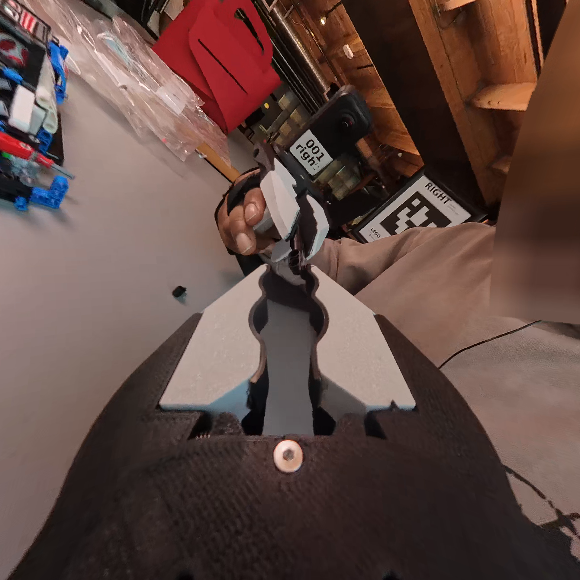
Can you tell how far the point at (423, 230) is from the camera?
About 39.9cm.

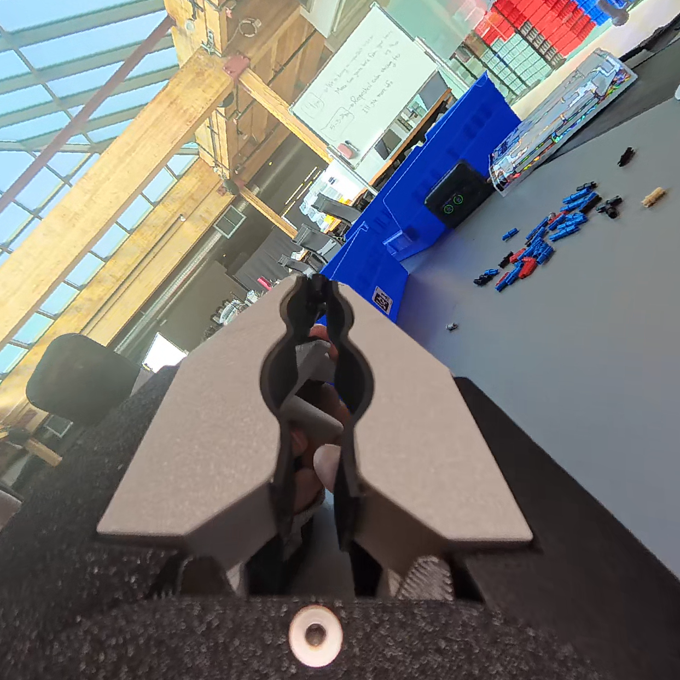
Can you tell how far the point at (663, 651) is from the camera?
About 5.5cm.

